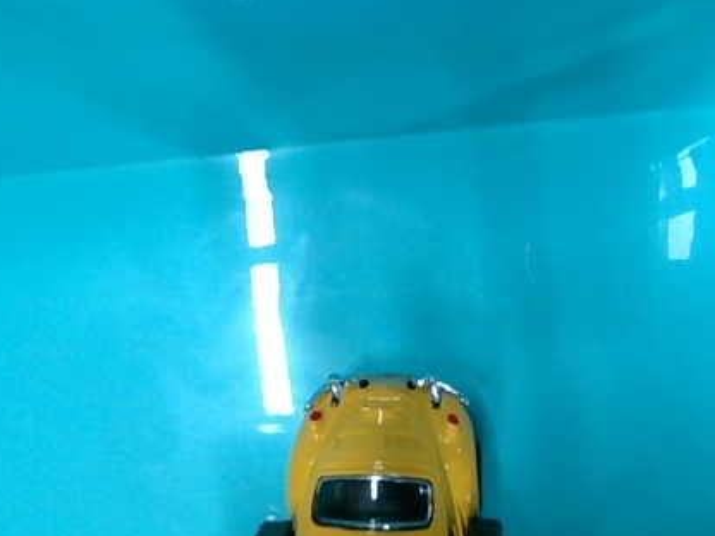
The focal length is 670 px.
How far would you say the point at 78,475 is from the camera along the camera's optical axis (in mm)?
197

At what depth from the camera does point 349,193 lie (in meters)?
0.20

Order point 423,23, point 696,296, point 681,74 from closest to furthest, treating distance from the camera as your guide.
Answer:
point 423,23
point 681,74
point 696,296

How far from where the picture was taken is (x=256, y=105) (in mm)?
165

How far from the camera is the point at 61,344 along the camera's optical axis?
0.20 m

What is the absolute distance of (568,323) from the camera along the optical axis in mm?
189

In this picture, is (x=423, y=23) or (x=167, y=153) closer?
(x=423, y=23)

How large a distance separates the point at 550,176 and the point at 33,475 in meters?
0.17

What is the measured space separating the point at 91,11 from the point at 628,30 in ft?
0.34

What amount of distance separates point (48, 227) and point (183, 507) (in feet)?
0.29

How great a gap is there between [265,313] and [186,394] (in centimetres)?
3.3

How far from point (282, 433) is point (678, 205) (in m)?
0.13

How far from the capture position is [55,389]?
0.20 meters

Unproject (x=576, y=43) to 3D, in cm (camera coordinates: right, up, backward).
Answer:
(4.8, 4.9, -14.3)

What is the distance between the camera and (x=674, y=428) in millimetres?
185

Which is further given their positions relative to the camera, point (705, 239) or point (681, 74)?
point (705, 239)

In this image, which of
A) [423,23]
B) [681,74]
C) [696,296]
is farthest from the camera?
[696,296]

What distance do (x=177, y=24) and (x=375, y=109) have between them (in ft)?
0.19

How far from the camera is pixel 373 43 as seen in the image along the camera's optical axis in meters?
0.14

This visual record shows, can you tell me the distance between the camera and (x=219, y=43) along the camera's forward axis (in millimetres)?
134

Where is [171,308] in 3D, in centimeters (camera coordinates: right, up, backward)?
(-5.4, -1.2, -19.8)

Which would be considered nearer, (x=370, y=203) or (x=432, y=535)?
(x=432, y=535)

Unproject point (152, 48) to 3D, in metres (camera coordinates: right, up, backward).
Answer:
(-0.039, 0.042, -0.135)
